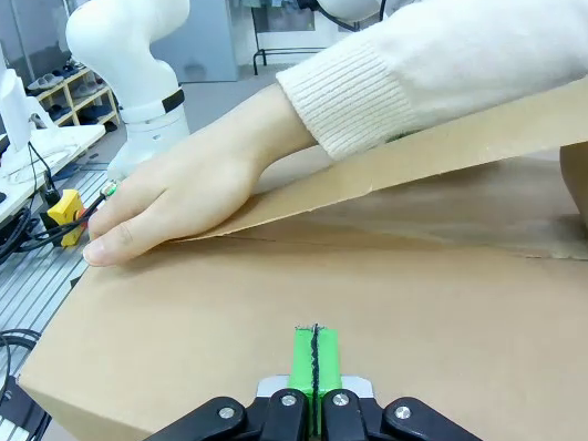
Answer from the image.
i need the depth for the spot at pixel x=287, y=413
94 mm
distance from the spot at pixel x=50, y=53 to the spot at pixel x=57, y=10?
493 mm
Is the distance from the camera to the spot at pixel x=187, y=175 greater than the distance to the spot at pixel x=57, y=10?
no
Between the spot at pixel x=50, y=246 and the spot at pixel x=50, y=53, which is at greater depth?
the spot at pixel x=50, y=53
Depth of the spot at pixel x=48, y=17 minus depth of the spot at pixel x=208, y=192?
2828 mm
How far off is the spot at pixel x=187, y=175 from the spot at pixel x=208, y=192?
17 mm
